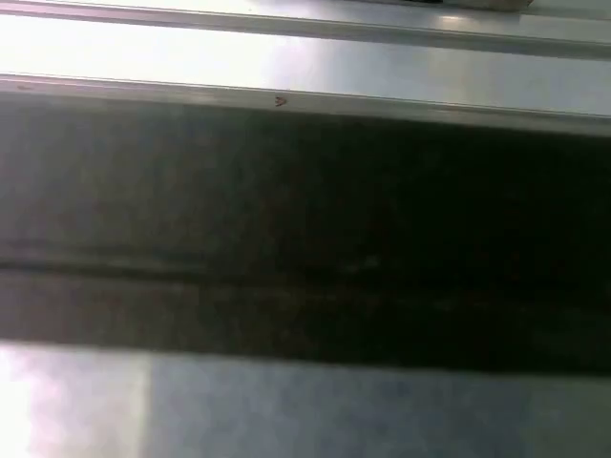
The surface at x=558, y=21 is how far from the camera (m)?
0.200

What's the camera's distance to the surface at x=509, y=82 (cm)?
19.8

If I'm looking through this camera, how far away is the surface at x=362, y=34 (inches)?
7.8

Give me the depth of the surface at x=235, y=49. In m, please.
0.196

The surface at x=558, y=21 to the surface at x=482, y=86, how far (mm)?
55

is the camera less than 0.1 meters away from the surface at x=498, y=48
No

